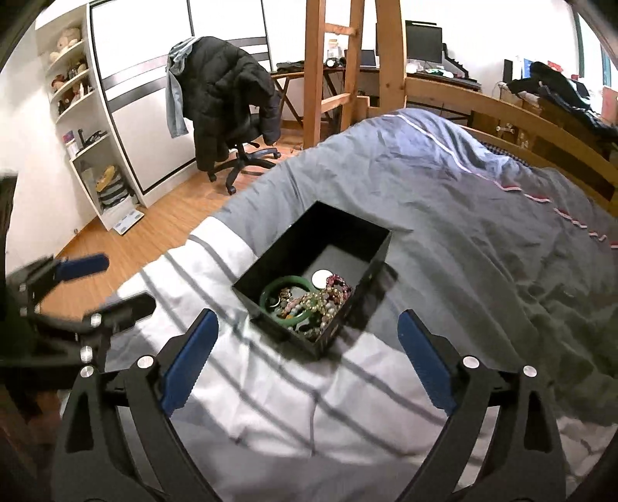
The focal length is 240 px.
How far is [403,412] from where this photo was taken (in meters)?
0.191

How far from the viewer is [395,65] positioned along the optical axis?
61.0 centimetres

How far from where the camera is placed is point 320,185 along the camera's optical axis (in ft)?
1.363

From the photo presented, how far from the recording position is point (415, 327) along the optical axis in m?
0.096

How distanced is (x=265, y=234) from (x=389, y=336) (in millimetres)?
224

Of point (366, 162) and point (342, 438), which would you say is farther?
point (366, 162)

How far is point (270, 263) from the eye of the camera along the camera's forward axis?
30.1cm

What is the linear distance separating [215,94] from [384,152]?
1.054 metres

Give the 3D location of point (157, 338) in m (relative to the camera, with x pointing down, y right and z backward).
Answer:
(0.110, -0.186, -0.235)

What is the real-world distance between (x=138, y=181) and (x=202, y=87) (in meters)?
1.010

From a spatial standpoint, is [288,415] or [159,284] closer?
[288,415]

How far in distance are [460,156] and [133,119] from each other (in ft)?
6.605

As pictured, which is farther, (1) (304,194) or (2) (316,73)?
(2) (316,73)

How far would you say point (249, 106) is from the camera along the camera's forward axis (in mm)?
1299

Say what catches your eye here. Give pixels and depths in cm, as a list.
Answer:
- rectangular black box (270, 266): 30.3 cm

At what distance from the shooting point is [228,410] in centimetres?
20.8

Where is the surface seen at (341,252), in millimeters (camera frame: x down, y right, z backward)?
(4, 48, -356)

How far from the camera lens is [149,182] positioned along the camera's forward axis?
1592 millimetres
